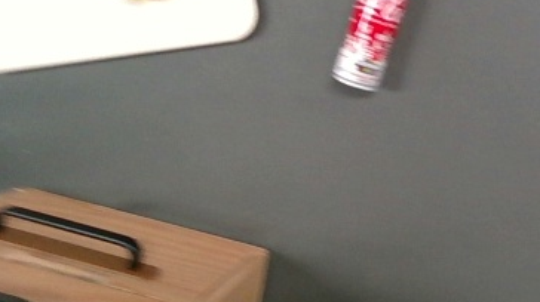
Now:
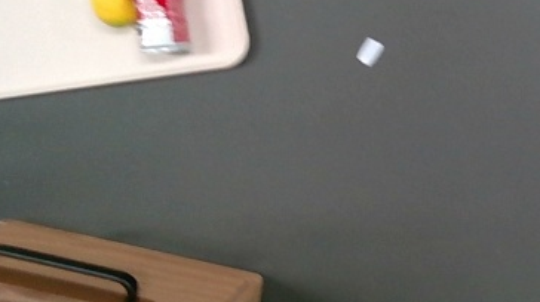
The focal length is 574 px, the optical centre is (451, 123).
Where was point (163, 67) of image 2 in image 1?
[175, 39]
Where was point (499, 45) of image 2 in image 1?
[506, 20]
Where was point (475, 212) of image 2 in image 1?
[481, 190]
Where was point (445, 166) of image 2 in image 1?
[451, 143]
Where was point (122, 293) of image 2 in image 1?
[127, 258]
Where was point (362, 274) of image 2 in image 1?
[367, 251]
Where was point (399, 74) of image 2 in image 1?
[406, 49]
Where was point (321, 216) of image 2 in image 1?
[326, 191]
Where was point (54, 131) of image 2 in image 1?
[69, 102]
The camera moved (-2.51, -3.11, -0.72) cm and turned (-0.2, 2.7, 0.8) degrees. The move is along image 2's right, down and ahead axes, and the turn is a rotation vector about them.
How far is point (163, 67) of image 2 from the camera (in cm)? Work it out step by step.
Match in image 1: (175, 39)
Lens distortion: small
With the camera's turn undone = (175, 39) rotated by (0.2, -2.7, -0.8) degrees = (140, 39)
Shift in y = 39 - 67 = -28 px
Pixels from centre = 39 - 123 = -84 px
Depth = (focal length * move down - pixels from centre * move ahead) / shift = (574 * (-3.11) - (-84) * (-0.72)) / (-28) = (-1785.14 - 60.48) / (-28) = -1845.62 / (-28) = 65.9 cm
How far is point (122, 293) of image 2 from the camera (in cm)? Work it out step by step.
Match in image 1: (127, 258)
Lens distortion: small
With the camera's turn undone = (127, 258) rotated by (0.2, -2.7, -0.8) degrees = (93, 265)
Shift in x = 93 - 122 = -29 px
Pixels from centre = 93 - 451 = -358 px
Depth = (focal length * move right - pixels from centre * move ahead) / shift = (574 * (-2.51) - (-358) * (-0.72)) / (-29) = (-1440.74 - 257.76) / (-29) = -1698.5 / (-29) = 58.6 cm
